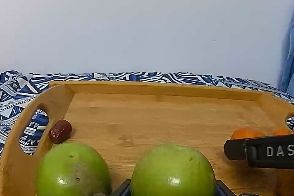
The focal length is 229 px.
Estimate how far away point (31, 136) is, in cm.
23.7
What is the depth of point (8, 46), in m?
0.392
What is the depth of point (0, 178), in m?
0.139
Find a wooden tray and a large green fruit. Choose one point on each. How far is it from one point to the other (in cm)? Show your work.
Wooden tray: at (164, 120), depth ≈ 28.6 cm
Large green fruit: at (173, 181), depth ≈ 11.6 cm
Difference across the image ≈ 4.1 cm
Depth difference = 28.6 - 11.6 = 17.0 cm
Total distance = sqrt(difference across the image^2 + depth difference^2) = sqrt(4.1^2 + 17.0^2) = 17.5 cm
